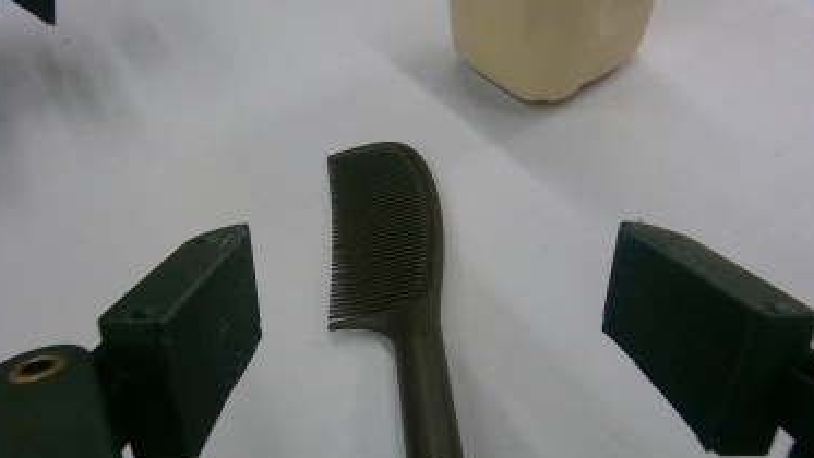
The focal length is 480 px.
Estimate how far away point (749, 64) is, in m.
0.245
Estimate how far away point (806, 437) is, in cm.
6.8
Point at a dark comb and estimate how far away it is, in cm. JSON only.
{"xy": [396, 286], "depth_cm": 19.1}
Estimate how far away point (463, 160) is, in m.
0.236
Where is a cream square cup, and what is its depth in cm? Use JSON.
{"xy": [553, 44], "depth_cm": 21.5}
